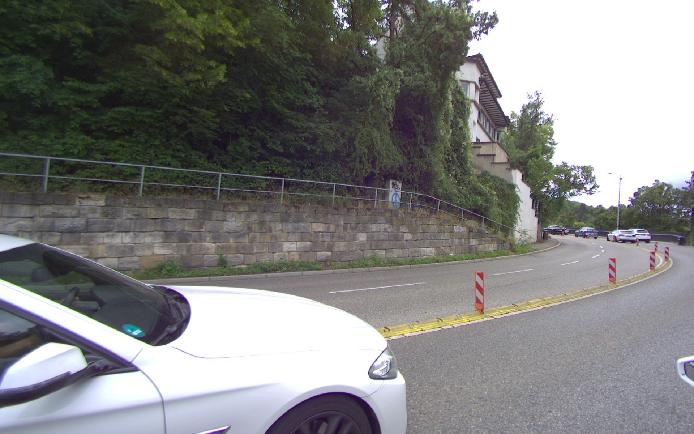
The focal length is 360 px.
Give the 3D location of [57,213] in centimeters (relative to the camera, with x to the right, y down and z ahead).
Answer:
(-690, -13, 841)

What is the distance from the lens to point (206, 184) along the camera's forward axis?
11643 mm

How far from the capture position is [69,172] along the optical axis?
10079 mm

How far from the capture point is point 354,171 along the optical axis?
14786mm

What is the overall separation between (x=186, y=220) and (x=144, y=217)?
1.02 m

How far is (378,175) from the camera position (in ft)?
54.3

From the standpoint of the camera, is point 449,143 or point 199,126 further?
point 449,143

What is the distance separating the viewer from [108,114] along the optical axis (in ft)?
33.4

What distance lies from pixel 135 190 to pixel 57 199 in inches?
88.7

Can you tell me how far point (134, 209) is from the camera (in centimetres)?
913

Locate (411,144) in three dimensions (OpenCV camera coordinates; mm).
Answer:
(2991, -3522, 17294)

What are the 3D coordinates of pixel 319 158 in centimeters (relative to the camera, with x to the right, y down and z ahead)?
(-122, -233, 1420)

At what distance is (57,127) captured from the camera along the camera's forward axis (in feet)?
33.9

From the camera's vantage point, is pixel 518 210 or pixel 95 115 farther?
pixel 518 210

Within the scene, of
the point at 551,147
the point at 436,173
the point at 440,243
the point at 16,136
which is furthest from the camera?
the point at 551,147

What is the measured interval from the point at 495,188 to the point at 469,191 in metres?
4.57

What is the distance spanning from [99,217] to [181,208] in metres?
1.88

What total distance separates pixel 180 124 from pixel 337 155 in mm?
5987

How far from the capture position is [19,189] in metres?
8.05

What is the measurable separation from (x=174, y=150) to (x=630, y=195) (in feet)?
228

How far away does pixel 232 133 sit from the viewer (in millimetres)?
13914

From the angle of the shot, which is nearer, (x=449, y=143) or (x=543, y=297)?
(x=543, y=297)

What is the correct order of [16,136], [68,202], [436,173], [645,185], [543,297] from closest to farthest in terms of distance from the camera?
[543,297], [68,202], [16,136], [436,173], [645,185]
